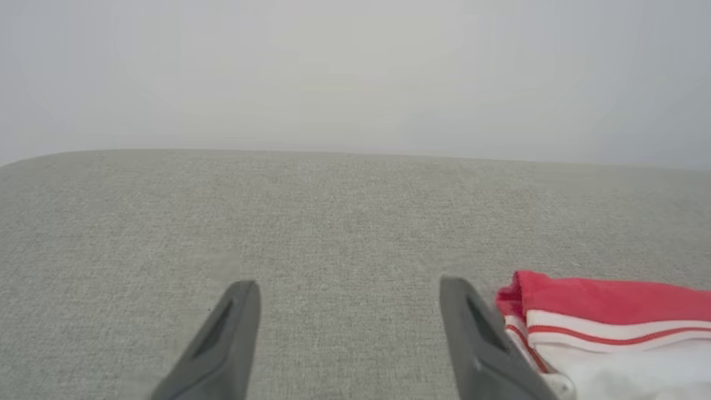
[request] Quick one: depth of the surface at <636, 356> (m)? Reply in plain English.
[reply] Its depth is about 0.186 m.
[request] Estimate depth: the surface at <540, 245>. Give it in m. Reply in plain English.
[reply] Roughly 0.285 m from the viewpoint.
[request] How far back from the lens is the surface at <172, 196> (m)? Reply in plain English.
[reply] Roughly 0.335 m.
[request] Tell me how far into the scene the surface at <96, 6> sits, measured from the camera. Give it in m. Reply in plain English.
[reply] Around 0.483 m.
[request] So how far away from us is the surface at <564, 252> in this picture (m)? Reply in plain English.
[reply] Maybe 0.279 m.
